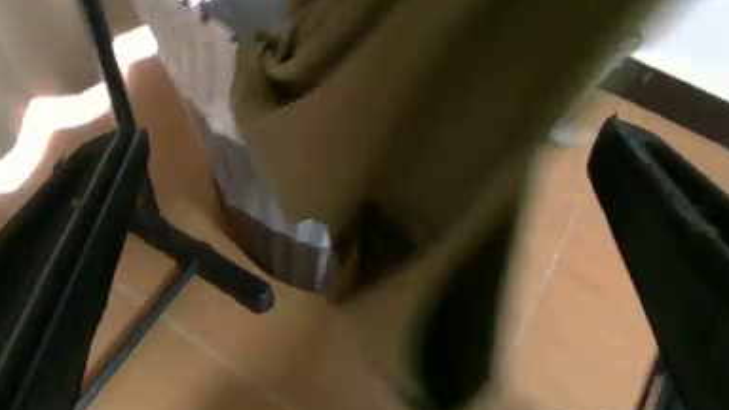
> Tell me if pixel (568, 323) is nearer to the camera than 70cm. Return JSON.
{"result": false}
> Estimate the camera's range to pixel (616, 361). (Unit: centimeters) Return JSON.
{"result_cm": 89.2}
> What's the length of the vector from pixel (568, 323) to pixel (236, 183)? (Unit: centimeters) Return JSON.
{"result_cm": 52.3}
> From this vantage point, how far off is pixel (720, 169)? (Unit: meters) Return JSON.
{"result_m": 1.166}
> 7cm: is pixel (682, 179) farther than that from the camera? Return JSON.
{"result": true}
